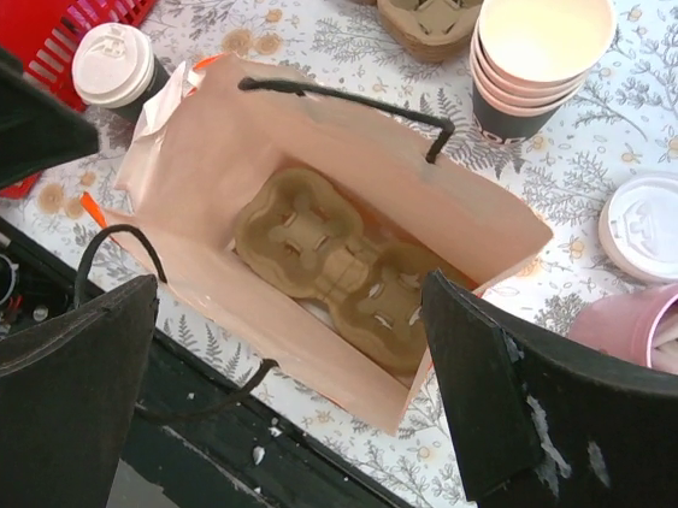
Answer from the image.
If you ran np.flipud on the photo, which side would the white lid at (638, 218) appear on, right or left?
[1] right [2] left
1
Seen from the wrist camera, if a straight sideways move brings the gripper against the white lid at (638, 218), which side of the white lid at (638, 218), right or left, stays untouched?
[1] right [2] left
1
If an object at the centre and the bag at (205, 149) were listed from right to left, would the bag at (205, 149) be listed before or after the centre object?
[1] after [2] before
1
